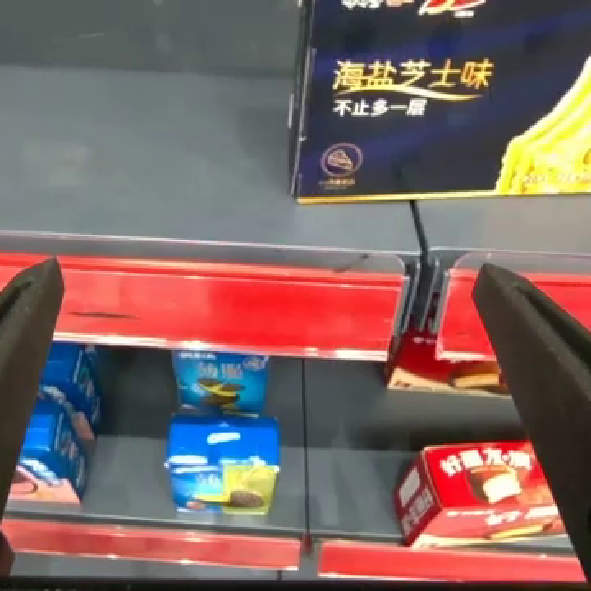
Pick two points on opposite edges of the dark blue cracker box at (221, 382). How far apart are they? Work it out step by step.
Real span: about 9.2 cm
Edges: (178, 380), (266, 385)
Span in the image = sqrt((266 - 178)^2 + (385 - 380)^2) = 88 px
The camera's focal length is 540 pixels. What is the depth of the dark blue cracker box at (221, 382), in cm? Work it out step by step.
Depth = focal length * real span / span in the image = 540 * 9.2 / 88 = 56.5 cm
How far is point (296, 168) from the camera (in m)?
0.230
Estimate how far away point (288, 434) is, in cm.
59.9
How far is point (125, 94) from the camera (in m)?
0.299
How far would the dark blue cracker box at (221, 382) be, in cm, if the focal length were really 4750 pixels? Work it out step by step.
Depth = focal length * real span / span in the image = 4750 * 9.2 / 88 = 496.6 cm
